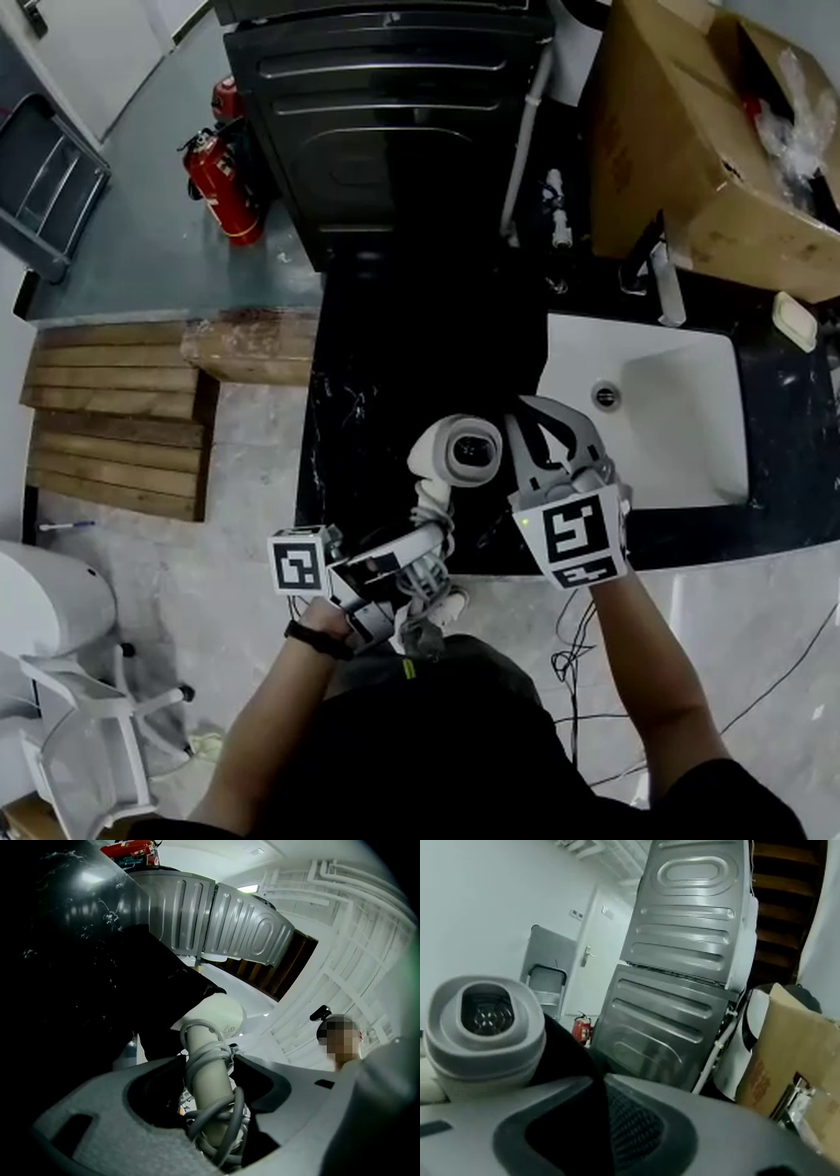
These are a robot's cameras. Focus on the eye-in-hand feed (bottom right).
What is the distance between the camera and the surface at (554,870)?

147 centimetres

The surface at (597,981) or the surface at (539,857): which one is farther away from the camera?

the surface at (597,981)

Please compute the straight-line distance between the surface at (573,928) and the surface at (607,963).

95 centimetres

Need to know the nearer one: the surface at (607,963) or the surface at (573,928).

the surface at (573,928)

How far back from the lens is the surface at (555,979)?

184 centimetres

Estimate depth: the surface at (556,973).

182 centimetres

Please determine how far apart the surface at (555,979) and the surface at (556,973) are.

8 centimetres

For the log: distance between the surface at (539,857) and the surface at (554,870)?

25 centimetres

